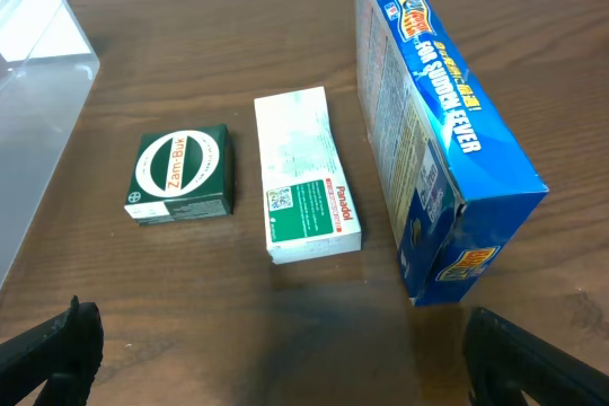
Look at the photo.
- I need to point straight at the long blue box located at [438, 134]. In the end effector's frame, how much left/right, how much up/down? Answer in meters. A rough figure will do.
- right 0.05 m / up 0.04 m
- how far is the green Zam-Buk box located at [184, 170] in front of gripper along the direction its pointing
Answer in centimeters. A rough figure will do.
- roughly 15 cm
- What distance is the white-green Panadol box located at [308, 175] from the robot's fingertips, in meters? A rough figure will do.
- roughly 0.13 m
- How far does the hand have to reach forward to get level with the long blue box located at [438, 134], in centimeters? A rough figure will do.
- roughly 5 cm
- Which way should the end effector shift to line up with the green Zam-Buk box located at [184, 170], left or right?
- left
